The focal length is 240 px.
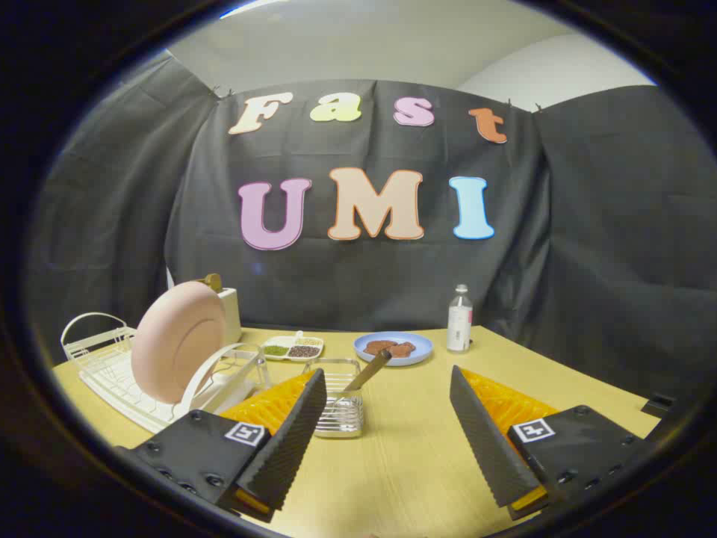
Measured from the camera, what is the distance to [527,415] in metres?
0.065

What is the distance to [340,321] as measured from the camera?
97.8 centimetres

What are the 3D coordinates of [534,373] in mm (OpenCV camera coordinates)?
(362, 255, 370)

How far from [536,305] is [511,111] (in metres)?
1.359

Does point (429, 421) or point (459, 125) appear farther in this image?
point (459, 125)

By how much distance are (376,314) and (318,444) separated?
2.489 feet

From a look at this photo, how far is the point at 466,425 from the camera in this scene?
9.0 centimetres

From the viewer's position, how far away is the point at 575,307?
738 millimetres

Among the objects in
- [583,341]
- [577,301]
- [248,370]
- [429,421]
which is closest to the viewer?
[429,421]

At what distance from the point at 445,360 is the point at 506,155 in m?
1.194

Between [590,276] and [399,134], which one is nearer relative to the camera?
[590,276]

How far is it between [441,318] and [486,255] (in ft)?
1.231

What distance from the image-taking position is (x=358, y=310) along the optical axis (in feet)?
3.217

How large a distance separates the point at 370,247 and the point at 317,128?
716 mm

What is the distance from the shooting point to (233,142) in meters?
0.951

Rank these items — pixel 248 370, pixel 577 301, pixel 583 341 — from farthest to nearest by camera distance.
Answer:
pixel 577 301, pixel 583 341, pixel 248 370

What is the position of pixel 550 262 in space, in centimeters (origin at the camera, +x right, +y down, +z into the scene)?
(93.0, -4.8, 92.6)

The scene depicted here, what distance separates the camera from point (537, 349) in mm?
920

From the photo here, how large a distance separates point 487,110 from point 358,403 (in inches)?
64.81

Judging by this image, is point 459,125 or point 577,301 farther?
point 459,125

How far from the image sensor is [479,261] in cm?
96.1

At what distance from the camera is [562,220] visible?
0.863 meters

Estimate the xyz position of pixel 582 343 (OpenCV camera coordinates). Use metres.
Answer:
(0.929, 0.355, 0.652)
